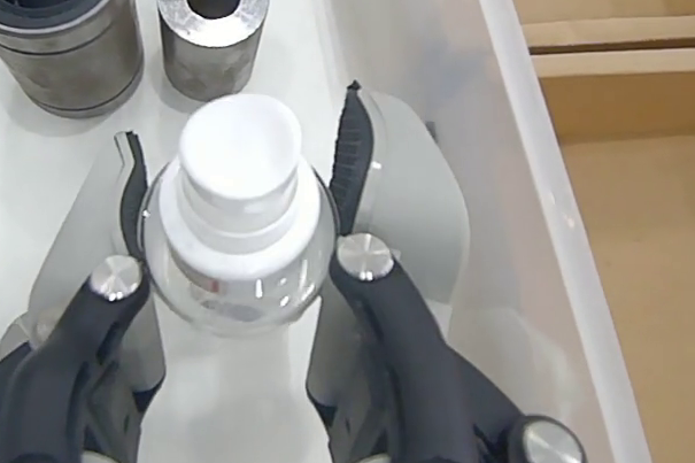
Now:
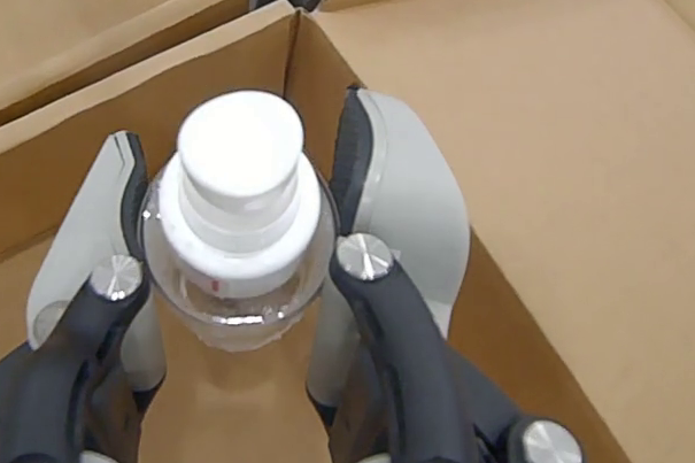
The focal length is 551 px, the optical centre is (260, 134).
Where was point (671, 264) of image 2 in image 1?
out of view
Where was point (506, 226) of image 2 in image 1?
out of view
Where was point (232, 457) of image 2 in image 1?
out of view
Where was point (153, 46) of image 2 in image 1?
out of view
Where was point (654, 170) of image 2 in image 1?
out of view
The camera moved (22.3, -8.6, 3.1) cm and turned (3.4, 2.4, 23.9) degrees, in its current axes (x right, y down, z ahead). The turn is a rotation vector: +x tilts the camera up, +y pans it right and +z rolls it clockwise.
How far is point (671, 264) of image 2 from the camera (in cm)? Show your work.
Same point in image 1: out of view, so can't triangulate
Depth by eye ≈ 16.3 cm
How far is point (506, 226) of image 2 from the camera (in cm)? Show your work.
Same point in image 1: out of view, so can't triangulate
Depth by eye ≈ 15.0 cm
